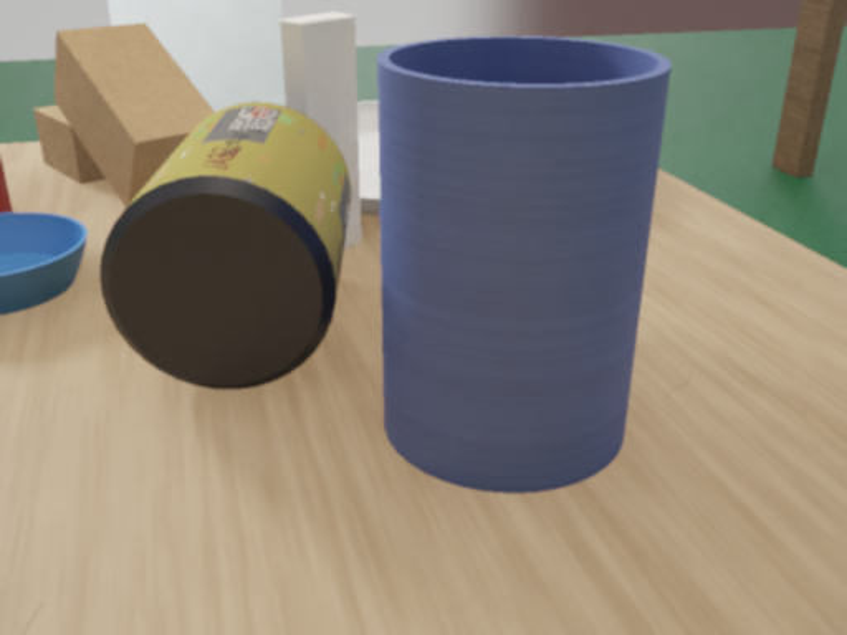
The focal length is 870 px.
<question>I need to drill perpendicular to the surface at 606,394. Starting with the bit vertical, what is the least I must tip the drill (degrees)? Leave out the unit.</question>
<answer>90</answer>
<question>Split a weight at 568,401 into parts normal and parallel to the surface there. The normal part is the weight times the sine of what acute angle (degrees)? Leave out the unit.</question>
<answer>0</answer>
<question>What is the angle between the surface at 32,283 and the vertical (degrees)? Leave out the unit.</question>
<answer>22</answer>
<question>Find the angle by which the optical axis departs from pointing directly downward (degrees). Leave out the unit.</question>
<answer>64</answer>
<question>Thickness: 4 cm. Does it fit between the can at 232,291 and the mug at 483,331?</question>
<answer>No.</answer>
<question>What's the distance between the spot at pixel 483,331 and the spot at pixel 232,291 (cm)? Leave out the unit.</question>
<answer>9</answer>
